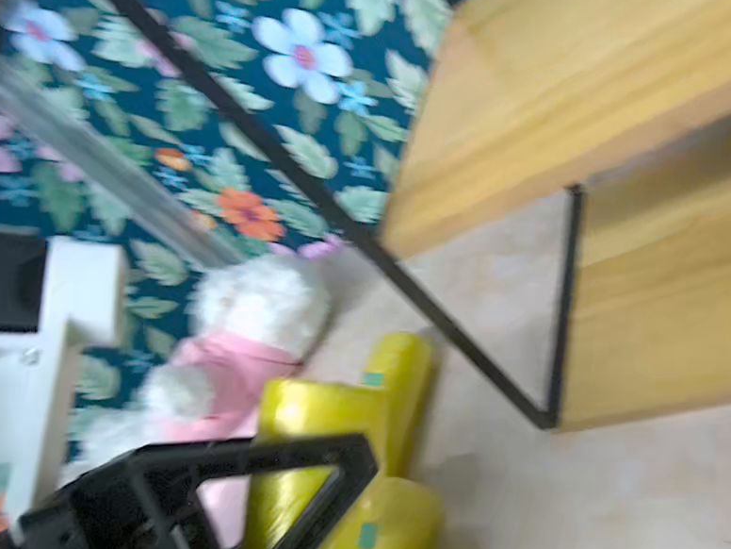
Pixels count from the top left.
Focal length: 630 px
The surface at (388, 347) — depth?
50.1 cm.

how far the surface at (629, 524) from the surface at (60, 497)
26.6 cm.

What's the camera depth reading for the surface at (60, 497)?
17.6 cm.

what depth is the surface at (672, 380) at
33.2 cm.

